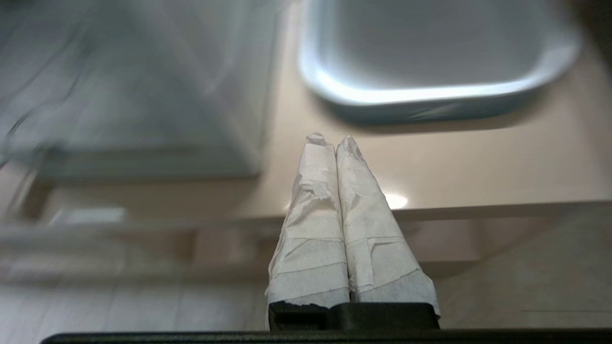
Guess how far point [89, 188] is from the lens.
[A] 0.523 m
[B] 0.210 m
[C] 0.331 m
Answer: A
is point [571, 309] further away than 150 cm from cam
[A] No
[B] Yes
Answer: A
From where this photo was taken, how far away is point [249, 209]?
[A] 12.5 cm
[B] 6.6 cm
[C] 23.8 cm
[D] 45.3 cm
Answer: D
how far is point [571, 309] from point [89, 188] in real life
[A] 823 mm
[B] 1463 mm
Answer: B
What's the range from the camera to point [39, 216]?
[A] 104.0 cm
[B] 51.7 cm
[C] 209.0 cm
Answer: B
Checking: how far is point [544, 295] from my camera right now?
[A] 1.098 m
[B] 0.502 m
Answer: A
